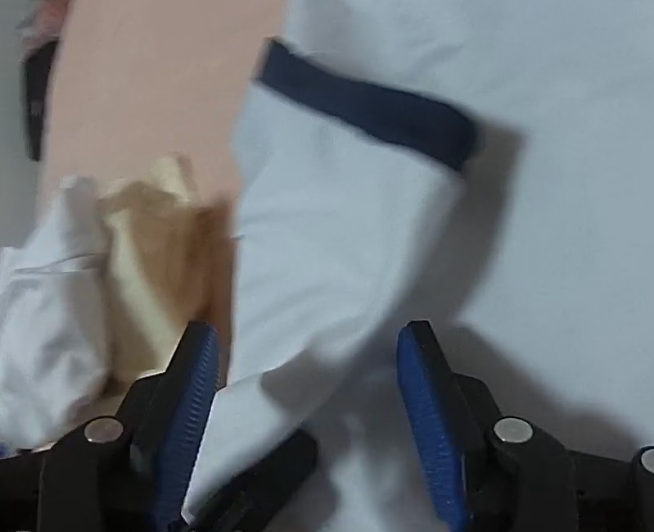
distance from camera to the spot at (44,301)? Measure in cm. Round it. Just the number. 24
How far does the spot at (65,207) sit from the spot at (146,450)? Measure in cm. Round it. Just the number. 21
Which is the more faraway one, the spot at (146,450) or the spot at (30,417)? spot at (30,417)
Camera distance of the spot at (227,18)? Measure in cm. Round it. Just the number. 33
